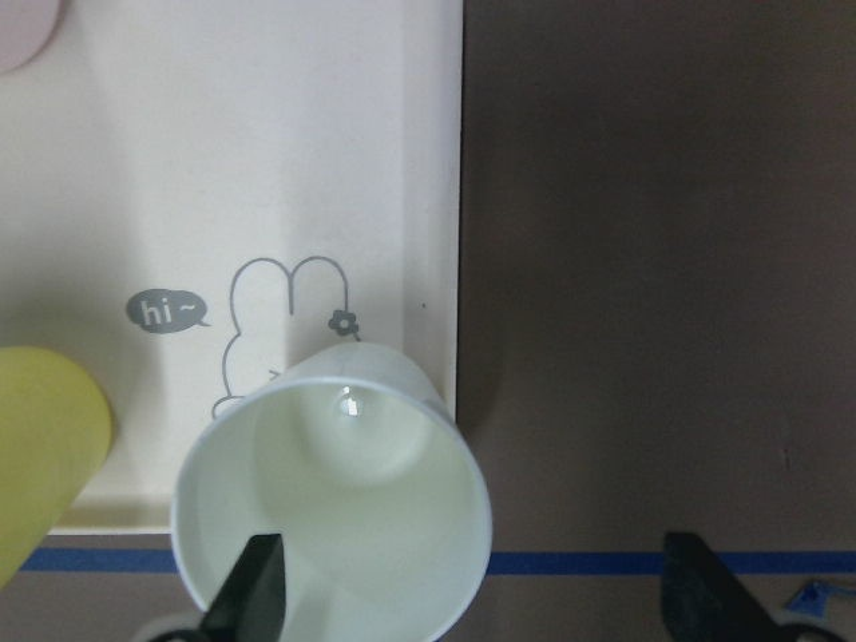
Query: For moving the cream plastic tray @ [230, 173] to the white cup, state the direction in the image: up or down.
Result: Down
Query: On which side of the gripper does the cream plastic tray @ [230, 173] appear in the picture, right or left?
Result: Left
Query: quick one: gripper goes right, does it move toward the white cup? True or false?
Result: False
